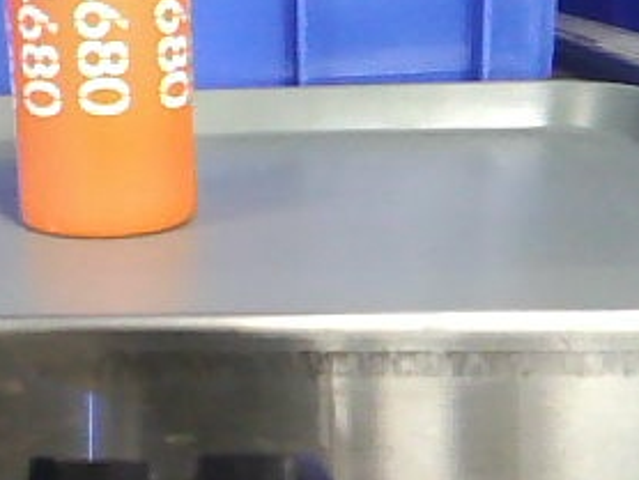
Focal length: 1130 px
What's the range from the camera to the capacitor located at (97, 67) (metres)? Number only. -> 0.262
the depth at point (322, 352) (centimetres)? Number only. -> 19.3
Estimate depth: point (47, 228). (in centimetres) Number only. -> 27.8
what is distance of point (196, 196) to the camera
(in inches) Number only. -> 11.8
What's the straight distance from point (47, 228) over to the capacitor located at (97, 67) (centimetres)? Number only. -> 4.4
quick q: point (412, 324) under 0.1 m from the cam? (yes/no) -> no
